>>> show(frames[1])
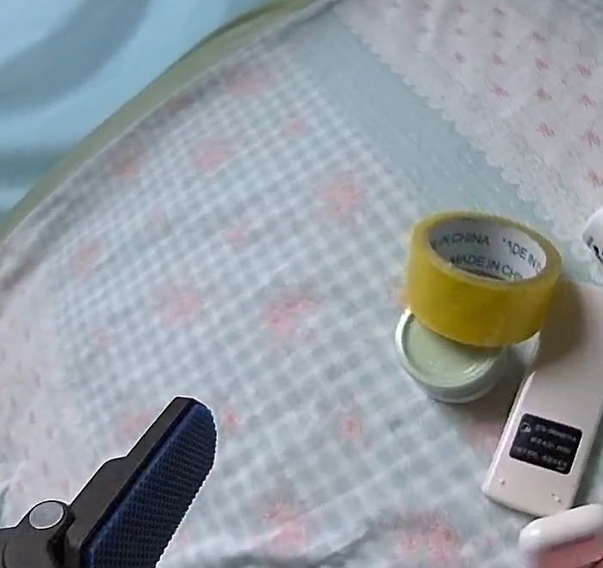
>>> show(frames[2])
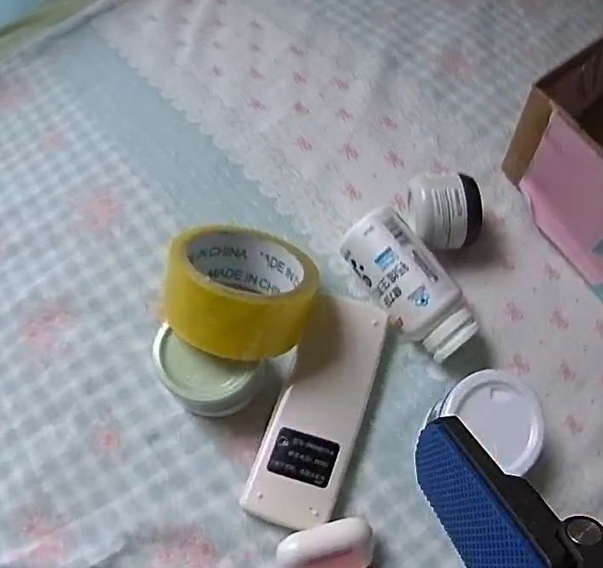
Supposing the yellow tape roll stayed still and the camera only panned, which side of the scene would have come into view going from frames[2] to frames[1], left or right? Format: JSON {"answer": "left"}
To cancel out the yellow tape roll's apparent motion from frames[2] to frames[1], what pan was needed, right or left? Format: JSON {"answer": "right"}
